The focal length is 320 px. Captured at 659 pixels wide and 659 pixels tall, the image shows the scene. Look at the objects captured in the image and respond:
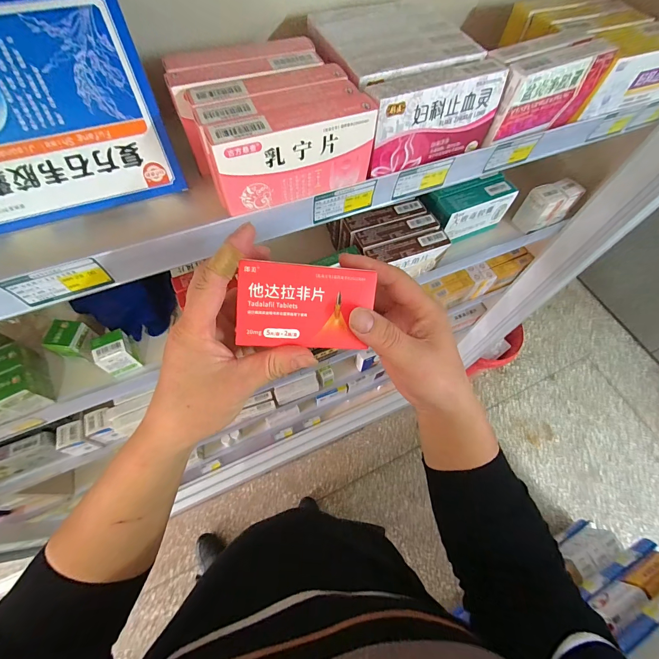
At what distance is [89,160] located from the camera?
273mm

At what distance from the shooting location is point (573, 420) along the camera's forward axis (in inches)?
62.43

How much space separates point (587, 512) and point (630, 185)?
150.3 cm

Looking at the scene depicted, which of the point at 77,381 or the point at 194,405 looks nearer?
the point at 194,405

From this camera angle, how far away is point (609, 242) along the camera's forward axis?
0.600m

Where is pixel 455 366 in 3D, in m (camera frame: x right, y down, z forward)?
(0.101, 0.029, 0.259)

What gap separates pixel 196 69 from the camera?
283 mm

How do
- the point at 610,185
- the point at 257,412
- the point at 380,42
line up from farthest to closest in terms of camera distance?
the point at 257,412 > the point at 610,185 > the point at 380,42

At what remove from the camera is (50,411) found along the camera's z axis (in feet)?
1.450

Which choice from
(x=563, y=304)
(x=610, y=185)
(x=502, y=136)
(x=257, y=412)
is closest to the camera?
(x=502, y=136)

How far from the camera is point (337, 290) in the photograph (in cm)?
23.7

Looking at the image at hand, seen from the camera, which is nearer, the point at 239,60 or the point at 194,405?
the point at 194,405

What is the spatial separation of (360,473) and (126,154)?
4.485 feet

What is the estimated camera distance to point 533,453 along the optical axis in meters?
1.493

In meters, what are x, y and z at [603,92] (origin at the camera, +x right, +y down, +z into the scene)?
(0.312, -0.270, 0.369)

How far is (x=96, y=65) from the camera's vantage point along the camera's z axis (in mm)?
256

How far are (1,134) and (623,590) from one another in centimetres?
152.6

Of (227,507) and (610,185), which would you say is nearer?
(610,185)

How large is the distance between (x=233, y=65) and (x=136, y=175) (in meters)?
0.130

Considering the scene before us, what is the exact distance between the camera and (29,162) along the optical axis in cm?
26.2

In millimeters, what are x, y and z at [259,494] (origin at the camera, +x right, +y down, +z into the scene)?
(-282, 666, 1306)

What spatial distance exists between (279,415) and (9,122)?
937 millimetres

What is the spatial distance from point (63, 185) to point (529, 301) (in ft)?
3.024
